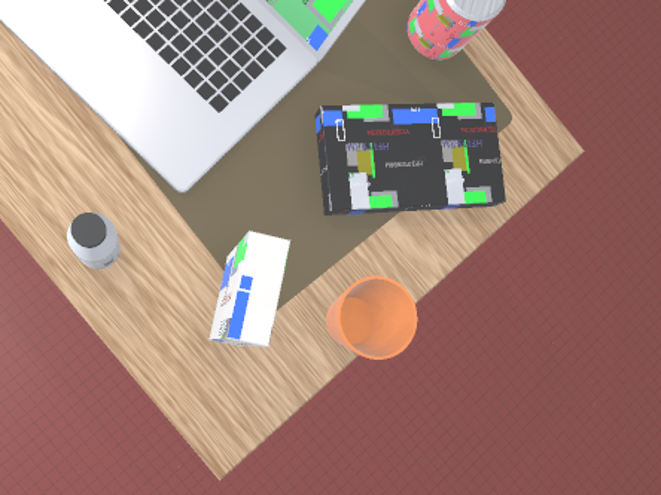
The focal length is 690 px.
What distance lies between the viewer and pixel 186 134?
742mm

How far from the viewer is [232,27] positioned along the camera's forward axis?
0.771 meters

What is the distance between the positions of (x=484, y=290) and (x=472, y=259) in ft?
0.250

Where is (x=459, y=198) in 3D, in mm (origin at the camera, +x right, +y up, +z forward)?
(144, 55, 791)

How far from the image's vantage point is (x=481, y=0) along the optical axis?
0.741 meters

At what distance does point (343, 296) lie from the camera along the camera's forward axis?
2.217ft

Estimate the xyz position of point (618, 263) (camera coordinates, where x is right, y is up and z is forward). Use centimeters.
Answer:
(68.7, -4.0, 170.1)

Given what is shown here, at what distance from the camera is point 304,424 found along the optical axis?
1.459 m

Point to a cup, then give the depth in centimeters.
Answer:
[372,318], 77.5 centimeters

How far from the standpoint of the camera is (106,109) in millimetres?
724

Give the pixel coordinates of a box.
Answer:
(250, 290)

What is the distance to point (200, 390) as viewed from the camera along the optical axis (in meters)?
0.720

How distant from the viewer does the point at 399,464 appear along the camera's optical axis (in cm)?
149.9

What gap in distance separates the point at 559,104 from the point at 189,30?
47.26 inches

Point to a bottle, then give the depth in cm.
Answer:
(94, 240), 59.6 cm
